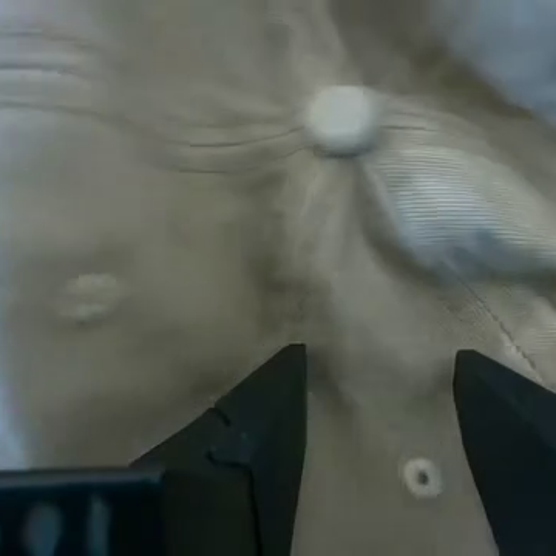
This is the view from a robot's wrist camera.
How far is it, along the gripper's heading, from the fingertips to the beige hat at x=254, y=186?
Still 4.4 centimetres.

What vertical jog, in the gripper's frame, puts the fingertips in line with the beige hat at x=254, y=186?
The gripper should go 3.3 centimetres up.

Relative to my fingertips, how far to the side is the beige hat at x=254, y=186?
Should be 3.5 centimetres left.

